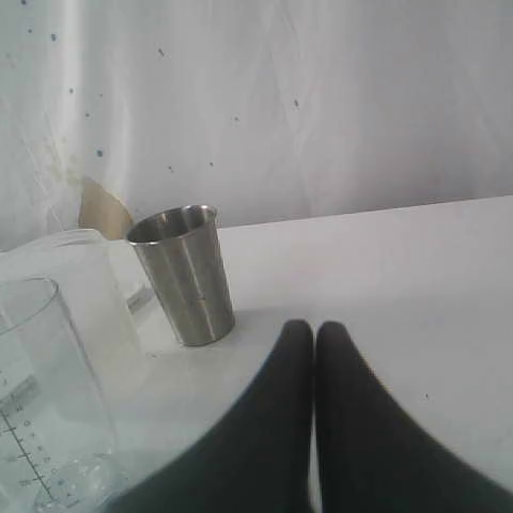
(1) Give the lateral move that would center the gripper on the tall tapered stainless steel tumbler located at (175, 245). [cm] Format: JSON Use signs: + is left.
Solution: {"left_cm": 11.3}
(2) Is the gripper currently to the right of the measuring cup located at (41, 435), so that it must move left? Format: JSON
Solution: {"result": true}
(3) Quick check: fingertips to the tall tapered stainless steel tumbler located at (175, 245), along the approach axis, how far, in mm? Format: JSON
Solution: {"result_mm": 330}
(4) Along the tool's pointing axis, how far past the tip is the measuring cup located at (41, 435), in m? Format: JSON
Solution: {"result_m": 0.158}
